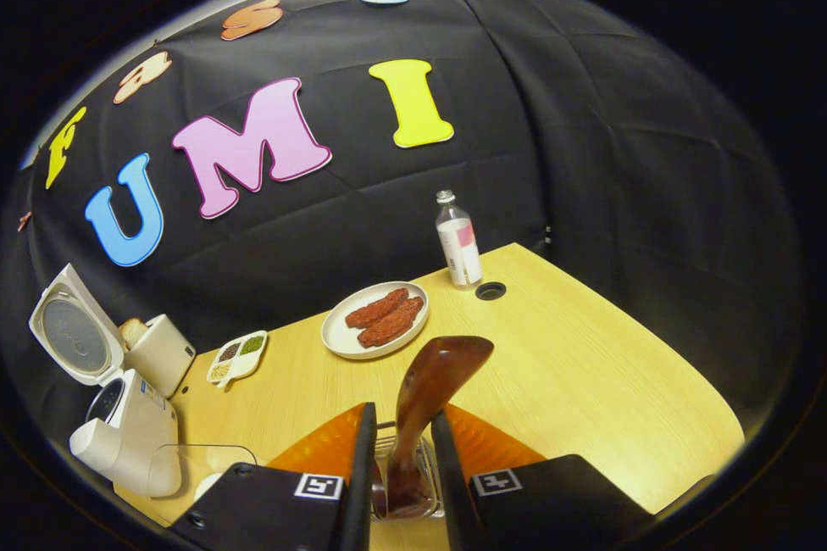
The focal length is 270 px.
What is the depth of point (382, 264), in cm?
68.1
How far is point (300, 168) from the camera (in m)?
0.534
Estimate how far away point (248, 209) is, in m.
0.549
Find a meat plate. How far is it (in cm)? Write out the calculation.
Location: (338, 335)
Edge pixels: (322, 339), (429, 303)
Size in pixels = √((429 - 322)² + (339 - 303)²) = 113 px
Actual size ≈ 19.9 cm
Depth = focal length · actual size / size in pixels = 270 · 19.9 / 113 = 47.5 cm
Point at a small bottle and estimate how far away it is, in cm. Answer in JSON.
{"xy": [454, 222], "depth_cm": 41.2}
